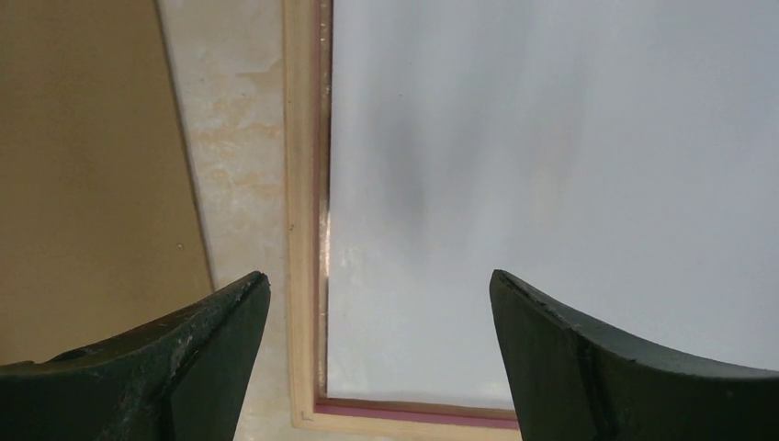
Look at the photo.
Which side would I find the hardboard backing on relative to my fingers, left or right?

left

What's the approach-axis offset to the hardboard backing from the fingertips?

0.060 meters

